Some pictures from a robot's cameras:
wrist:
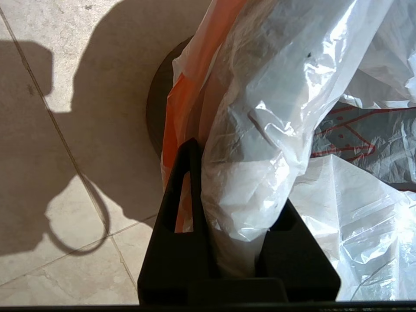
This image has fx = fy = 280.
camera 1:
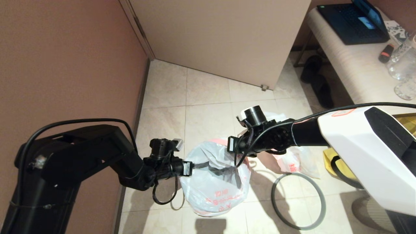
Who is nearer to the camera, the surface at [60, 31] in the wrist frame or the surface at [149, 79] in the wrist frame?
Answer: the surface at [60, 31] in the wrist frame
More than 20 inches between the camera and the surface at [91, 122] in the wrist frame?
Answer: no
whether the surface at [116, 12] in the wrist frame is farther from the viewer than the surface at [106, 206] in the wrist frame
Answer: no
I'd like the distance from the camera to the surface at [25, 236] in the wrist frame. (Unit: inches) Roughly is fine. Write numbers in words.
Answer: twelve inches
